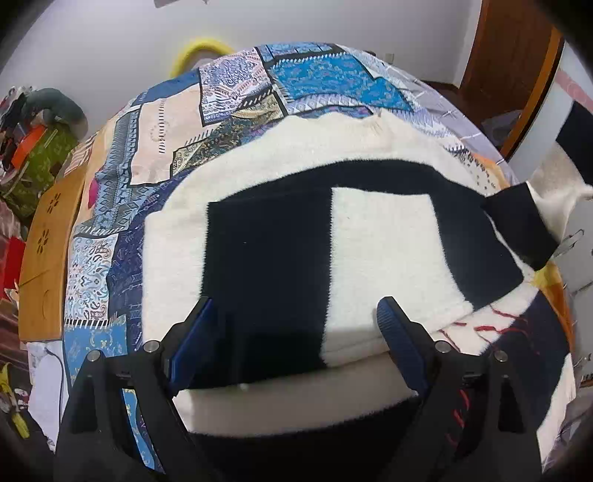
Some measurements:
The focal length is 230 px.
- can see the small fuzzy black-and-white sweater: Yep
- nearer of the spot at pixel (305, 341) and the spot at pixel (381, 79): The spot at pixel (305, 341)
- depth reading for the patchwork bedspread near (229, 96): 41.5 cm
